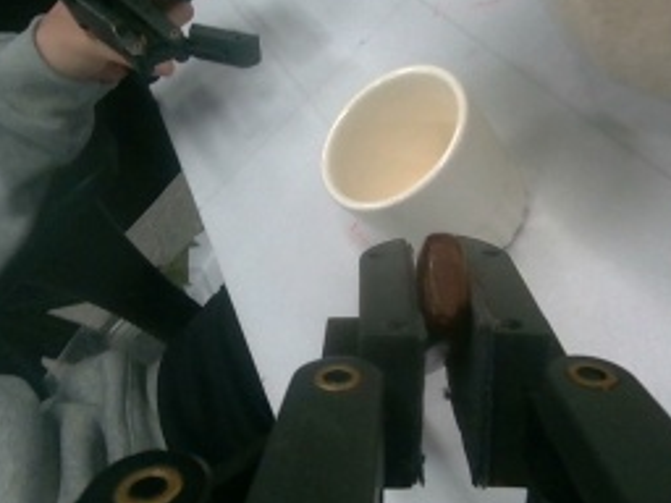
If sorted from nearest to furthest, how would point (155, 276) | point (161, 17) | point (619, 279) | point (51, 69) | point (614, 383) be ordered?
point (614, 383), point (619, 279), point (161, 17), point (51, 69), point (155, 276)

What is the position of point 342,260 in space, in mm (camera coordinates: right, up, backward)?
(4, -5, -298)

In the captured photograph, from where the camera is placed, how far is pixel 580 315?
0.208 meters

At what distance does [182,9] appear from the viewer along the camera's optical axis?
1.418 ft

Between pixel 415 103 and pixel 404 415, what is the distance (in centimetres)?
17.4

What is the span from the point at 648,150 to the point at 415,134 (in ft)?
0.310

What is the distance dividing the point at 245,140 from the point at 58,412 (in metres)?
0.234

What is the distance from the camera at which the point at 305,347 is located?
11.38 inches

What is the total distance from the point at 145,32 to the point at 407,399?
1.161ft

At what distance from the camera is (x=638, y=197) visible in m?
0.212

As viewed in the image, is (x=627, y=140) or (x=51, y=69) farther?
(x=51, y=69)

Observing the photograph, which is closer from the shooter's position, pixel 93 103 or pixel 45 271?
pixel 93 103

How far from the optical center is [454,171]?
0.193m

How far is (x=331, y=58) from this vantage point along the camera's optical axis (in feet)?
1.277

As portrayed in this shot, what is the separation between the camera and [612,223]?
0.703ft

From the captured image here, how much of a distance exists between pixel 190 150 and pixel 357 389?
1.338 feet

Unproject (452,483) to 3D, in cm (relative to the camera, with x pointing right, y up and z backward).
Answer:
(4.5, -8.8, -21.3)

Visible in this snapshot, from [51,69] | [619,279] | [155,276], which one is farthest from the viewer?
[155,276]

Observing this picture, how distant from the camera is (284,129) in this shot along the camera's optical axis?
0.386 meters

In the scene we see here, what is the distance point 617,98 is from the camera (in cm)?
23.5

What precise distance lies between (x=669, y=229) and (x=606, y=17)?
8.0cm

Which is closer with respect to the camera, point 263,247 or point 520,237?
point 520,237

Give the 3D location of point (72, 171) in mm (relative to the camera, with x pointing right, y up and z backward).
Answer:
(-214, 66, -483)
